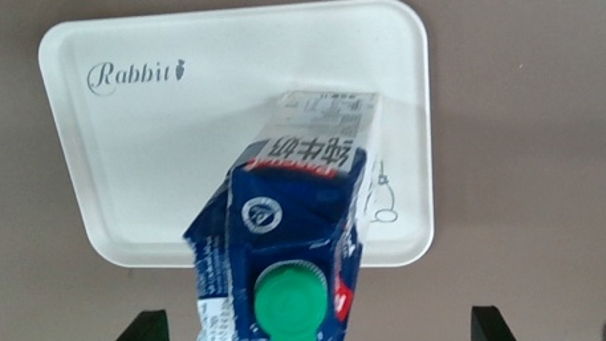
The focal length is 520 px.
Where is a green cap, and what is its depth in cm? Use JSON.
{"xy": [291, 292], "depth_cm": 21.4}
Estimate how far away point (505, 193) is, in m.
0.408
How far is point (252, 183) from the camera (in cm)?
23.3
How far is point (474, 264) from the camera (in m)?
0.433
